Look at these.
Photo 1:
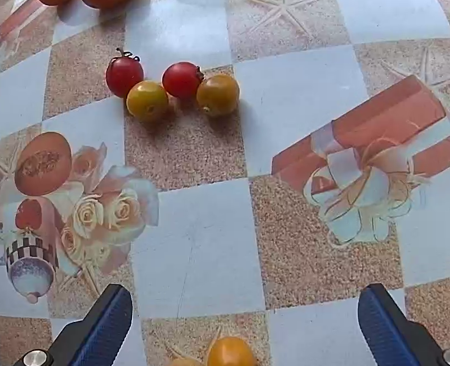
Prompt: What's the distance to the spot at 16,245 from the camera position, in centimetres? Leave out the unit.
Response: 19.1

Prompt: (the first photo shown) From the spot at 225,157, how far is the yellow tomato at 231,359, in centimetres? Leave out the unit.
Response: 9.6

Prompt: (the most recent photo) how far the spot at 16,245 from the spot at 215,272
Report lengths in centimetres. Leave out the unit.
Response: 13.8

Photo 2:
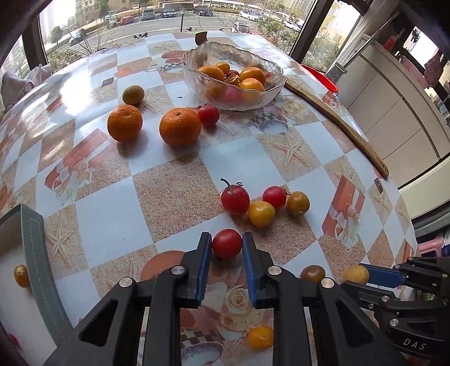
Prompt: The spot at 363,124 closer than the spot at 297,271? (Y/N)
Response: N

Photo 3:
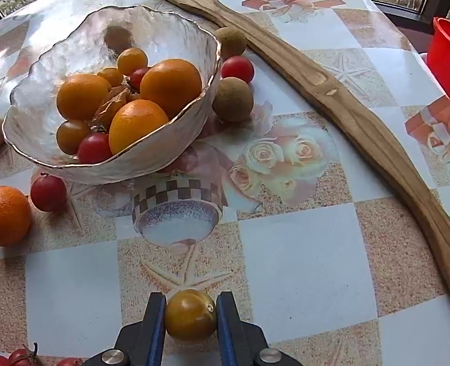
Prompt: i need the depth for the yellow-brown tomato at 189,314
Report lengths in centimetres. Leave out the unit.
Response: 9.8

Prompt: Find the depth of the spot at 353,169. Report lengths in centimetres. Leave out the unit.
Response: 15.9

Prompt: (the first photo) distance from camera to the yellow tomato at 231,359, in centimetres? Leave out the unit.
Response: 13.3

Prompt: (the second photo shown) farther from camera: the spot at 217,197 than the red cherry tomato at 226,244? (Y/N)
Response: Y

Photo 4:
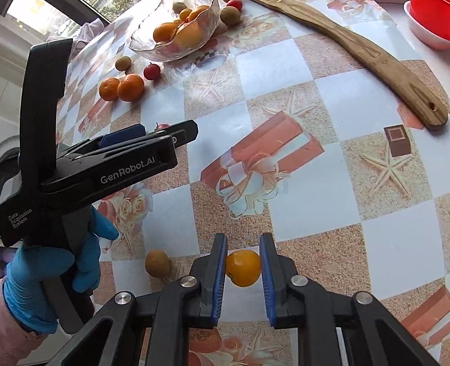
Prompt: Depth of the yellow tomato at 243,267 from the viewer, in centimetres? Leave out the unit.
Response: 11.1

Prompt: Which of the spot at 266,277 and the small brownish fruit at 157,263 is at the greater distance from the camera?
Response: small brownish fruit at 157,263

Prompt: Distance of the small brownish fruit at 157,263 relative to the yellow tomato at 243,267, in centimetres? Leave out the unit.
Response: 10.4

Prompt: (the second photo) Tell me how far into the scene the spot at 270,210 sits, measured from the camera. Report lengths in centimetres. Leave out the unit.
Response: 13.1

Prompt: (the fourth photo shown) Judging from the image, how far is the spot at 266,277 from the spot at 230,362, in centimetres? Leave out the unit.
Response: 13.5

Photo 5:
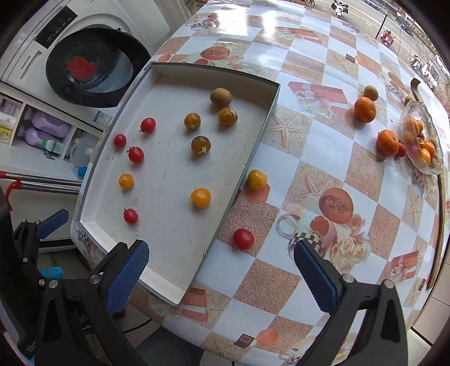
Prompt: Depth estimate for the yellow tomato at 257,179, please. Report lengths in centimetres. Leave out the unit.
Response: 18.1

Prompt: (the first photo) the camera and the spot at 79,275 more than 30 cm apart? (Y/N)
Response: N

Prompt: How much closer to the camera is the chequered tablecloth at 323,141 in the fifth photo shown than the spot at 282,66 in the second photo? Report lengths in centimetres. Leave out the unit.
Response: 9.7

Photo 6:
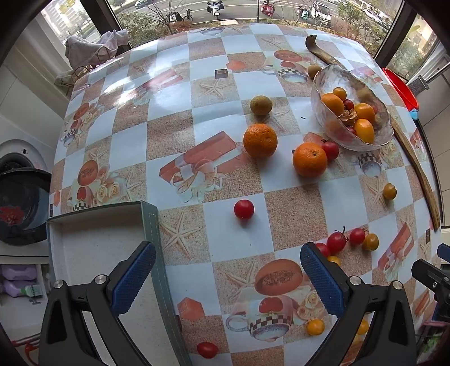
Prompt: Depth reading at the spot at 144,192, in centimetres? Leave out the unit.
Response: 19.4

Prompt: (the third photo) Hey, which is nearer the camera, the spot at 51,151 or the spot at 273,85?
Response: spot at 51,151

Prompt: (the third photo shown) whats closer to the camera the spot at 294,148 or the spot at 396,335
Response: spot at 396,335

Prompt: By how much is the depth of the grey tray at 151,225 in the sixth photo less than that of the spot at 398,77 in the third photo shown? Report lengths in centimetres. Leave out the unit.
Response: 2.6

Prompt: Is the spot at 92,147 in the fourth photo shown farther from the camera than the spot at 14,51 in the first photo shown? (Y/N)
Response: N

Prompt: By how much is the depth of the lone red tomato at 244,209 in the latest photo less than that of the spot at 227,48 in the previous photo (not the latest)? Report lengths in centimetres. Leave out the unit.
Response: 5.9

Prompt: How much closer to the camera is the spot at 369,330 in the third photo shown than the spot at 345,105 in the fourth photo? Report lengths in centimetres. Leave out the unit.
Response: 3.0

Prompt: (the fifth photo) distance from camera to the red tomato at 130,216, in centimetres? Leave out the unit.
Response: 20.4

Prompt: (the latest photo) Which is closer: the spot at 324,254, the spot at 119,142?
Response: spot at 324,254

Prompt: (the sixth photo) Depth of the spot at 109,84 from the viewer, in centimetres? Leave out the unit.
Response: 26.2

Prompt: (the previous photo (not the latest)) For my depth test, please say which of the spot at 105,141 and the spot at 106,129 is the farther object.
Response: spot at 106,129

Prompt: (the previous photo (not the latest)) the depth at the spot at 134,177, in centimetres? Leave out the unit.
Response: 22.5

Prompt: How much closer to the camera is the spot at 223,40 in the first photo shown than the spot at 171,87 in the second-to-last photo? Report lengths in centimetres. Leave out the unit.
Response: 5.1

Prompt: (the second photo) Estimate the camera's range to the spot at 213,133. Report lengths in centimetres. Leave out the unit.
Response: 17.3

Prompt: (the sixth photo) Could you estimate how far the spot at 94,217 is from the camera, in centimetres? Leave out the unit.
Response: 18.3

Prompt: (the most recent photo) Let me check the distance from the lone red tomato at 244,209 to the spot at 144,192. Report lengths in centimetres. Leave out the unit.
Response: 12.0

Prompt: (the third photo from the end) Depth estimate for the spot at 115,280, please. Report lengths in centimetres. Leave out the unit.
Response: 21.9

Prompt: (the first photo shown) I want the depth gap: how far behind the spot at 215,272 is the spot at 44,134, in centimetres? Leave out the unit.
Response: 4.2

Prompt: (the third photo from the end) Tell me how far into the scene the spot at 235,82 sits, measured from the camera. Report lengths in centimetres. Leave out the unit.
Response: 19.8

